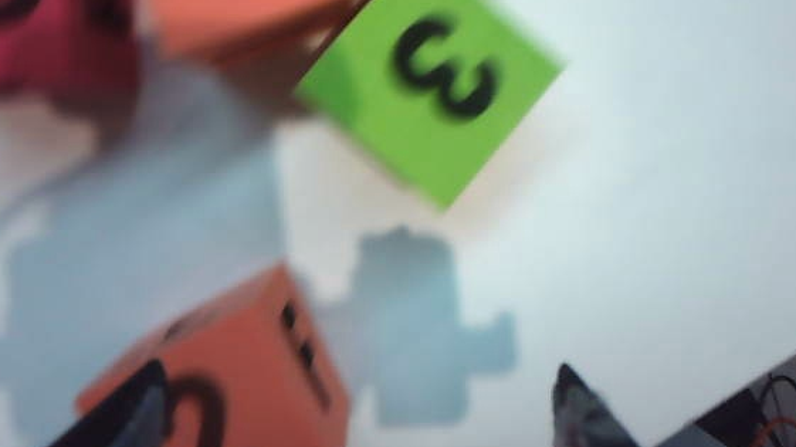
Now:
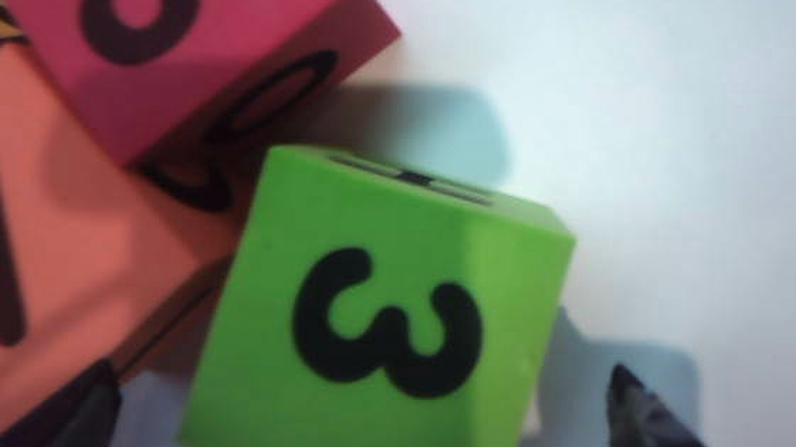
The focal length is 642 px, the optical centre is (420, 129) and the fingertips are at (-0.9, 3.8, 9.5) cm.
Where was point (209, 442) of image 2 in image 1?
[315, 97]
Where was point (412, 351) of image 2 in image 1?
[449, 95]
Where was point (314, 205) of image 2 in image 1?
out of view
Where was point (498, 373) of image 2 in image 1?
[490, 125]
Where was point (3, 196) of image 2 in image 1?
out of view
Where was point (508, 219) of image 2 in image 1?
[530, 44]
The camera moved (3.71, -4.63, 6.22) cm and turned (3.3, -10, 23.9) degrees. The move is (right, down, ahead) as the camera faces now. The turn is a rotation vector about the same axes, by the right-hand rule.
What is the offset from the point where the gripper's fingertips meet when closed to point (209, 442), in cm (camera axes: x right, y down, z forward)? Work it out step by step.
Match in image 1: (315, 97)
Lens distortion: small
Without the rotation = (315, 97) rotated by (-3.3, 10, -23.9) degrees = (428, 155)
Shift in y = 155 - 442 = -287 px
Pixels from centre = 155 - 129 = 26 px
Depth = (focal length · move down - pixels from centre · move ahead) / shift = (642 · (-4.63) - 26 · 6.22) / (-287) = (-2972.46 - 161.72) / (-287) = -3134.18 / (-287) = 10.9 cm
Right of the camera = (x - centre x) · depth / focal length = (209 - 420) · 10.9 / 642 = -3.6 cm
Down from the camera = (y - centre y) · depth / focal length = (442 - 129) · 10.9 / 642 = 5.3 cm
Offset = (right, down, depth) - fingertips = (-3.6, 5.3, 10.9) - (-0.9, 3.8, 9.5) = (-2.7, 1.5, 1.4) cm
Is that point where the fingertips would close? no
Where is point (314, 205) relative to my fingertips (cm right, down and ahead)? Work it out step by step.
Match in image 1: out of view, so can't triangulate
Estimated depth ≈ 10.1 cm
Right of the camera = (x - centre x) · depth / focal length = (314 - 420) · 10.1 / 642 = -1.7 cm
Down from the camera = (y - centre y) · depth / focal length = (205 - 129) · 10.1 / 642 = 1.2 cm
Offset = (right, down, depth) - fingertips = (-1.7, 1.2, 10.1) - (-0.9, 3.8, 9.5) = (-0.8, -2.6, 0.6) cm
Is that point where the fingertips would close? no
